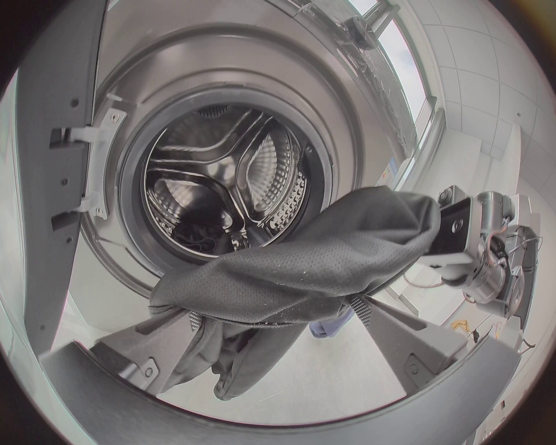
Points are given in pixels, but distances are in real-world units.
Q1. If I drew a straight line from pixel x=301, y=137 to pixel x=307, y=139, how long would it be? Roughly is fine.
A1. 11 millimeters.

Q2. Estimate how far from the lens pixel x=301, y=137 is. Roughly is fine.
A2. 192 millimeters.

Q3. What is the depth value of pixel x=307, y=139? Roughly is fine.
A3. 186 millimeters.

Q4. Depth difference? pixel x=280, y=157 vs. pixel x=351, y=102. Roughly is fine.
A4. 322 millimeters.

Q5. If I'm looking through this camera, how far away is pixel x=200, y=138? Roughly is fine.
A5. 355 millimeters.

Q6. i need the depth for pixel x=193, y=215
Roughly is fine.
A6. 477 millimeters.

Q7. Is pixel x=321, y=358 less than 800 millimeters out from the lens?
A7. Yes.

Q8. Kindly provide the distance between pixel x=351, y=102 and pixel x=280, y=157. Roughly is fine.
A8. 339 millimeters.

